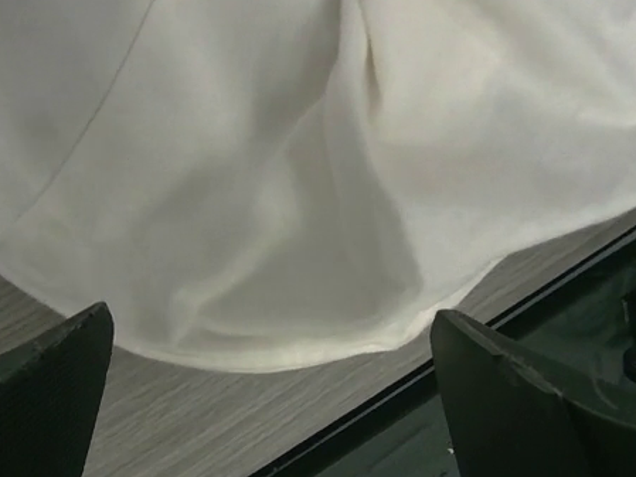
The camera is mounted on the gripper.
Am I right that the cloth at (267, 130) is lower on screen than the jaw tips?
No.
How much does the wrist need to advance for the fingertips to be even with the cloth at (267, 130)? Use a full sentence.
Only counting the approach direction, the cloth at (267, 130) is forward of the fingertip plane by 0.057 m.
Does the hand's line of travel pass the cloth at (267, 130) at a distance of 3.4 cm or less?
yes
